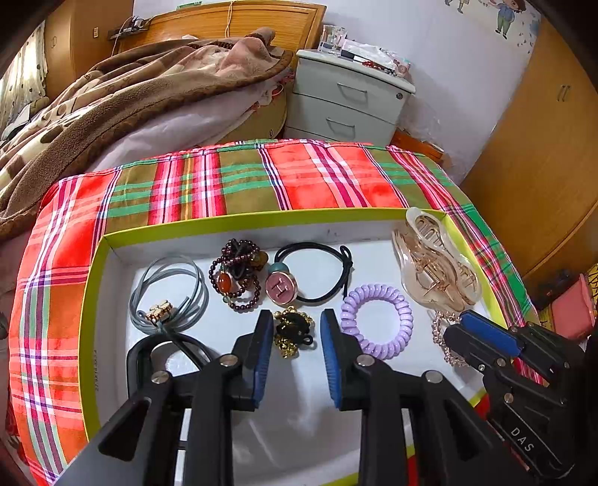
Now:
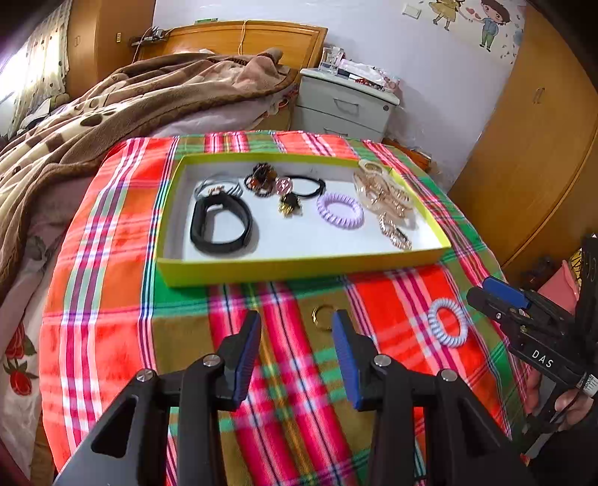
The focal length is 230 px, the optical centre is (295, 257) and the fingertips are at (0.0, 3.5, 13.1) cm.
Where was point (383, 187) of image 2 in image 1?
[446, 271]
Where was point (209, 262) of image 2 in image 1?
out of view
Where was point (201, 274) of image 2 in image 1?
out of view
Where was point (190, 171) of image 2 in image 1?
[123, 253]
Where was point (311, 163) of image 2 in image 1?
[328, 222]
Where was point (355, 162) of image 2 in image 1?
[400, 212]
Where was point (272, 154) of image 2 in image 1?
[259, 211]
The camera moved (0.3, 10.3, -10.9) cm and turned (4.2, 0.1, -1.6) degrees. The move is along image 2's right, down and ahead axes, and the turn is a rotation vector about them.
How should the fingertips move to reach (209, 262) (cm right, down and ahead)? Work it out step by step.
Same point in image 1: out of view, so can't triangulate
Depth by eye ~ 14.2 cm
Right of the camera ~ -5.6 cm
Down from the camera ~ 0.4 cm
From the fingertips = (right, down, depth) - fingertips = (-5.6, 0.4, 14.2) - (0.0, 3.5, 13.1) = (-5.6, -3.1, 1.1) cm
Would the fingertips close on that exact spot? no
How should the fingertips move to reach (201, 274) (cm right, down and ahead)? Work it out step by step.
Same point in image 1: out of view, so can't triangulate
Depth by eye ~ 15.1 cm
Right of the camera ~ -6.6 cm
Down from the camera ~ 1.2 cm
From the fingertips = (right, down, depth) - fingertips = (-6.6, 1.2, 15.1) - (0.0, 3.5, 13.1) = (-6.6, -2.3, 2.0) cm
Would the fingertips close on that exact spot? no
